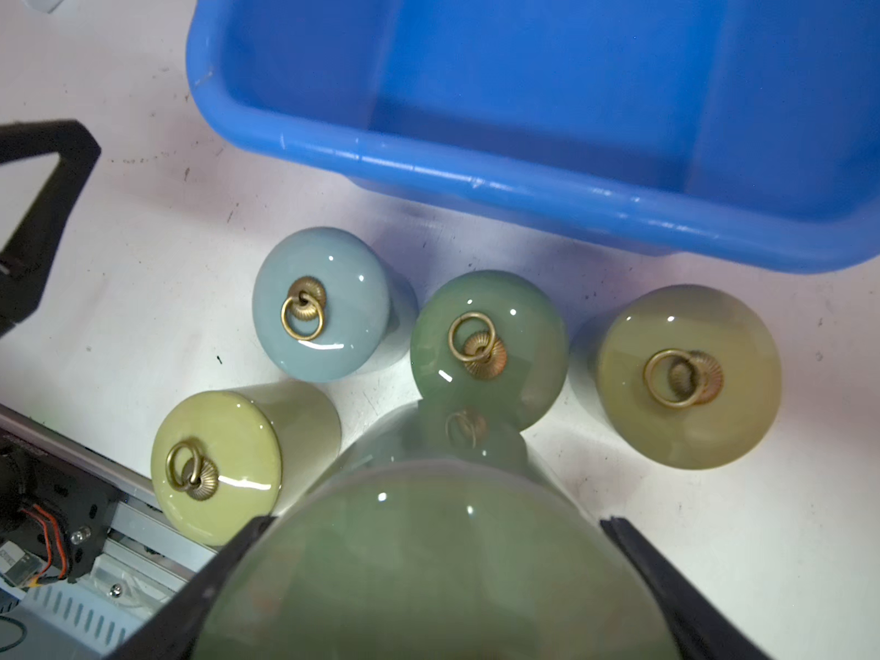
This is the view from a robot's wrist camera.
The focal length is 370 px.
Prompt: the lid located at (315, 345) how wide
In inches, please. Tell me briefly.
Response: roughly 3.0 inches

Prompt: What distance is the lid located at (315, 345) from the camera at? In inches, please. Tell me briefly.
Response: About 8.0 inches from the camera.

